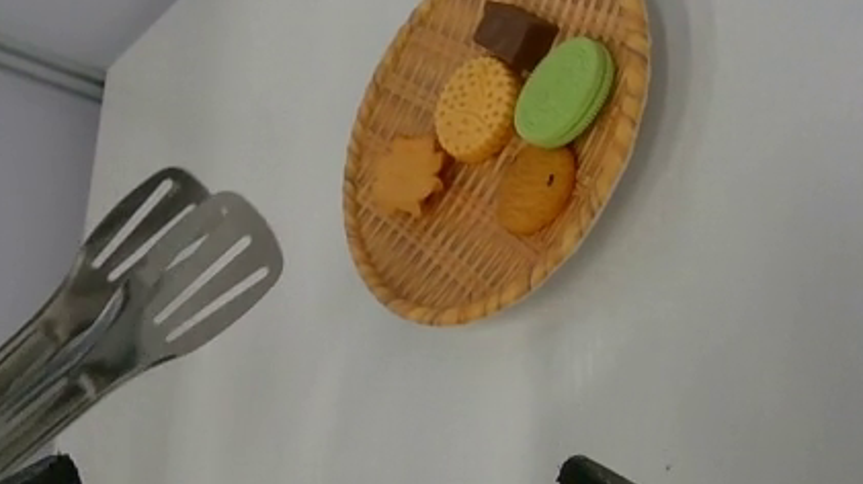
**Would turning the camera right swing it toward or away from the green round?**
toward

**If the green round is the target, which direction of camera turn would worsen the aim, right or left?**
left

